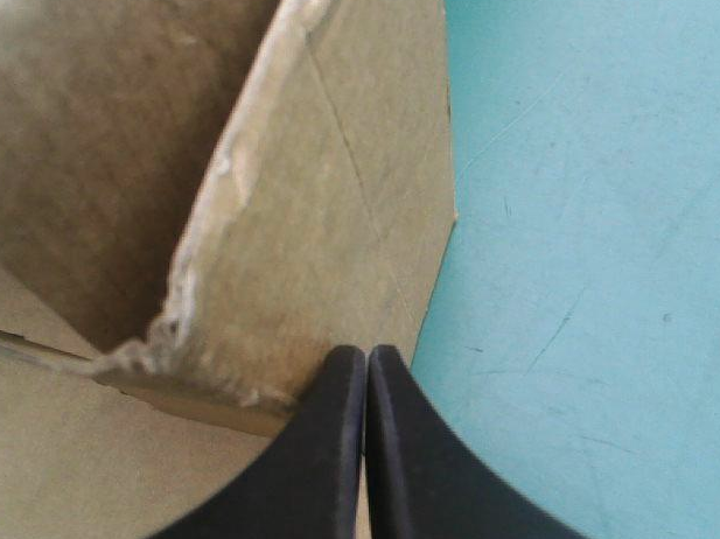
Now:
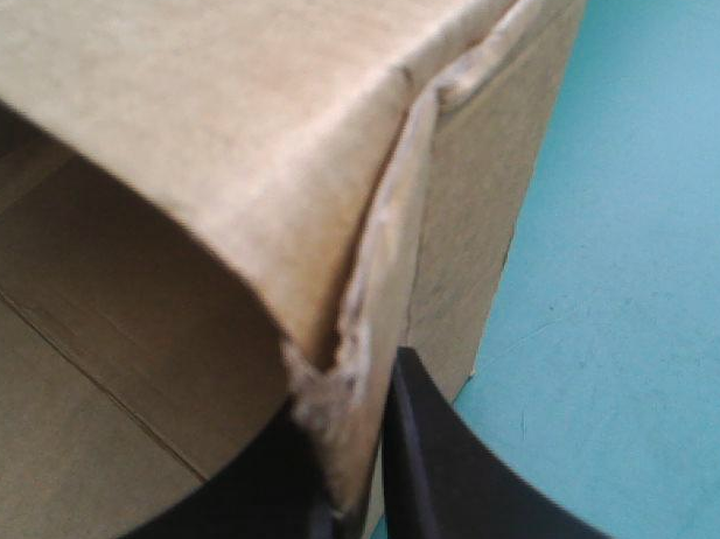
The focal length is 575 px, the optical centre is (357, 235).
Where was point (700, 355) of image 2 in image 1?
[658, 109]
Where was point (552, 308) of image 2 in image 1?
[518, 102]
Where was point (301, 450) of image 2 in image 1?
on the gripper
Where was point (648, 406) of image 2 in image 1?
[615, 165]
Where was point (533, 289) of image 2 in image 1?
[499, 89]
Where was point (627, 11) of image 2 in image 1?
out of view
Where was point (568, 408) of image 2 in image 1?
[545, 184]
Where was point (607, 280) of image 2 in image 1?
[566, 64]
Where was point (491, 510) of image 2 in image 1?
on the gripper
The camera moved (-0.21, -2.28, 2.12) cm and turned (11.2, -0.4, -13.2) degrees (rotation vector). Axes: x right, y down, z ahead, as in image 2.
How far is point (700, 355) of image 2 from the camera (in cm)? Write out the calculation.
In image 1: (658, 109)
Lens distortion: small
Without the rotation = (658, 109) rotated by (-11.2, 0.4, 13.2) degrees = (667, 294)
Parallax in y = 294 − 355 = -61 px
Pixels from centre = 294 − 235 = 59 px
Depth = (focal length × move down − pixels from centre × move ahead) / parallax = (575 × (-2.28) − 59 × 2.12) / (-61) = (-1311 − 125.08) / (-61) = -1436.08 / (-61) = 23.5 cm
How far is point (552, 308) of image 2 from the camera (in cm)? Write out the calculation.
In image 1: (518, 102)
Lens distortion: small
Without the rotation = (518, 102) rotated by (-11.2, 0.4, 13.2) degrees = (532, 255)
Parallax in y = 255 − 308 = -53 px
Pixels from centre = 255 − 235 = 20 px
Depth = (focal length × move down − pixels from centre × move ahead) / parallax = (575 × (-2.28) − 20 × 2.12) / (-53) = (-1311 − 42.4) / (-53) = -1353.4 / (-53) = 25.5 cm
